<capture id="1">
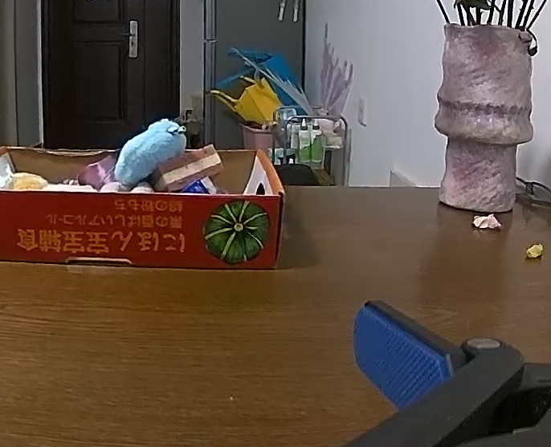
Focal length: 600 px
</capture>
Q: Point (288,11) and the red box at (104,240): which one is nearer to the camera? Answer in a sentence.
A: Measured from the camera, the closer of point (288,11) and the red box at (104,240) is the red box at (104,240).
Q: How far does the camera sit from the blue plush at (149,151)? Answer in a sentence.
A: The distance between the lens and the blue plush at (149,151) is 0.58 m.
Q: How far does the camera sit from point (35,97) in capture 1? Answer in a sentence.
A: The z-distance from the camera to point (35,97) in capture 1 is 4.54 m.
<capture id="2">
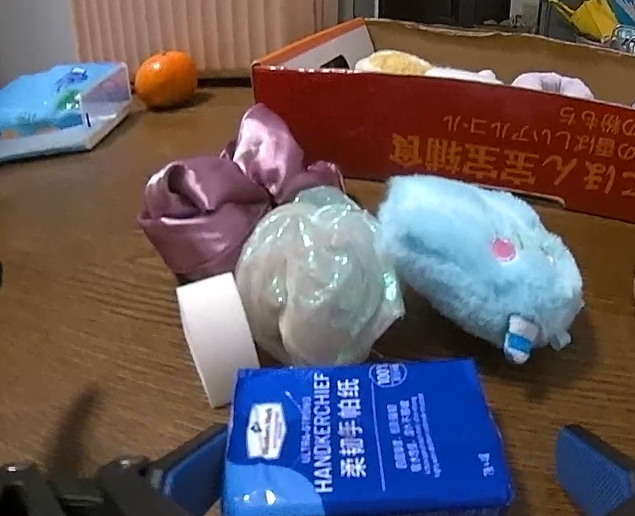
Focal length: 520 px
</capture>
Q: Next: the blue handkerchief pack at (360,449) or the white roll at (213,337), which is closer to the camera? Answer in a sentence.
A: Looking at the blue handkerchief pack at (360,449) and the white roll at (213,337), the camera sits closer to the blue handkerchief pack.
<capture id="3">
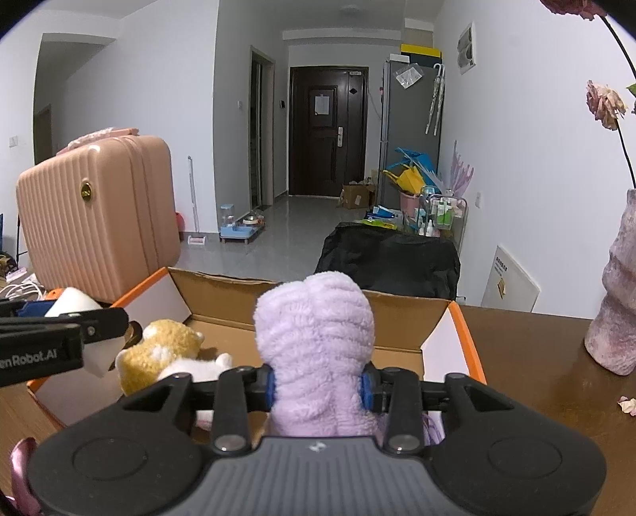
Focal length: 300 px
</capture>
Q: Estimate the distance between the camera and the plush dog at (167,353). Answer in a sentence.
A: The plush dog at (167,353) lies at roughly 0.22 m from the camera.
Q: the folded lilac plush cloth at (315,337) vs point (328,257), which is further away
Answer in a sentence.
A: Of the folded lilac plush cloth at (315,337) and point (328,257), the one sitting further away is point (328,257).
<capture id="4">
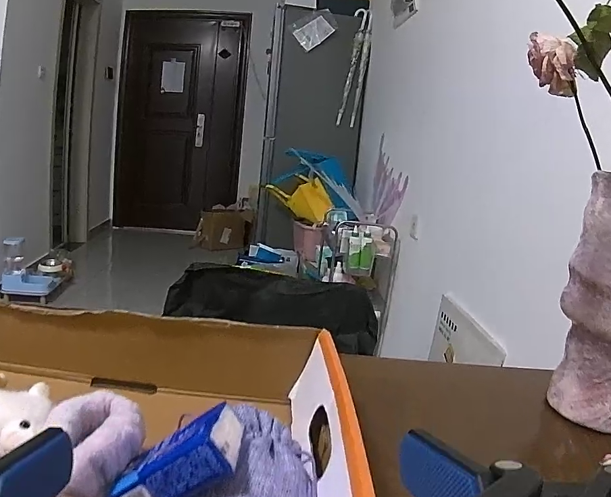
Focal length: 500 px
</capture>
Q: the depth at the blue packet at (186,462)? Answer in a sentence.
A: The blue packet at (186,462) sits 0.22 m from the camera.
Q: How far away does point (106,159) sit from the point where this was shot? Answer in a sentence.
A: Measured from the camera, point (106,159) is 4.22 m away.
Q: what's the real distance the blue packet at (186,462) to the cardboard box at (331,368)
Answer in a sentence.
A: The straight-line distance between the blue packet at (186,462) and the cardboard box at (331,368) is 0.13 m.
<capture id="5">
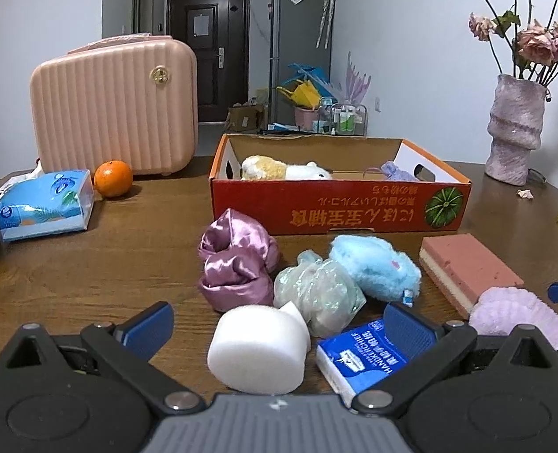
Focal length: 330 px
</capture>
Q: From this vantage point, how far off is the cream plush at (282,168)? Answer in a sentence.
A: The range from the camera to the cream plush at (282,168) is 0.43 m.
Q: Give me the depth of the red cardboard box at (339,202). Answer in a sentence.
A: The red cardboard box at (339,202) has a depth from the camera of 0.37 m.
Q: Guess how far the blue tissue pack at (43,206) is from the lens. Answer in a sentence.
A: The distance between the lens and the blue tissue pack at (43,206) is 0.34 m.
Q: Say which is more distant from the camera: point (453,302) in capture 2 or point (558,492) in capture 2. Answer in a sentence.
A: Given point (453,302) in capture 2 and point (558,492) in capture 2, the farther one from the lens is point (453,302) in capture 2.
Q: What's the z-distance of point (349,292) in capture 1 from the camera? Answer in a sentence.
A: The distance from the camera to point (349,292) in capture 1 is 0.50 m.
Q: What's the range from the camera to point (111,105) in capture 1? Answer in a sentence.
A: From where the picture was taken, point (111,105) in capture 1 is about 4.85 m away.
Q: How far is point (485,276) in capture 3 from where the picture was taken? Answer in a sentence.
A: Point (485,276) in capture 3 has a depth from the camera of 1.29 m.
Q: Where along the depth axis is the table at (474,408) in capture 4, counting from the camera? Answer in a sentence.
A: The table at (474,408) in capture 4 has a depth from the camera of 0.44 m.
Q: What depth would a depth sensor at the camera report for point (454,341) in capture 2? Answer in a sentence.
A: The camera sees point (454,341) in capture 2 at a depth of 0.19 m.
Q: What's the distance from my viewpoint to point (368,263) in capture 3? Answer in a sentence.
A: As far as I can tell, point (368,263) in capture 3 is 1.06 m from the camera.
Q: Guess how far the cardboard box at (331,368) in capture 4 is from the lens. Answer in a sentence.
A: The image puts the cardboard box at (331,368) in capture 4 at a depth of 0.33 m.
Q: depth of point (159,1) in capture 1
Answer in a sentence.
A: Point (159,1) in capture 1 appears at a camera distance of 4.64 m.
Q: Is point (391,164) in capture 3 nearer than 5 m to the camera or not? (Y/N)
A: Y
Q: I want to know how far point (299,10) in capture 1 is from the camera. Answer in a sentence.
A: Point (299,10) in capture 1 has a depth from the camera of 3.15 m.
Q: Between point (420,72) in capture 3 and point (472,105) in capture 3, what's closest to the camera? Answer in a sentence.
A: Looking at point (420,72) in capture 3 and point (472,105) in capture 3, the camera sits closer to point (472,105) in capture 3.
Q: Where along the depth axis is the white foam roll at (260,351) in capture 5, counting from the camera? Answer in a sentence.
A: The image puts the white foam roll at (260,351) in capture 5 at a depth of 0.17 m.
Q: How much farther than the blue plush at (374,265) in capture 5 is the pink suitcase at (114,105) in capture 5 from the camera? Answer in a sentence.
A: Relative to the blue plush at (374,265) in capture 5, the pink suitcase at (114,105) in capture 5 is further back by 0.22 m.
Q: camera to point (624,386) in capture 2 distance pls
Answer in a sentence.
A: Point (624,386) in capture 2 has a depth from the camera of 0.17 m.
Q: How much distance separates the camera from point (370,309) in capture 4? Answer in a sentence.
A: The camera sees point (370,309) in capture 4 at a depth of 1.13 m.
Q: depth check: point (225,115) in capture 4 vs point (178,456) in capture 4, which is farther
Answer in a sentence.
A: In terms of distance to the camera, between point (225,115) in capture 4 and point (178,456) in capture 4 the larger belongs to point (225,115) in capture 4.
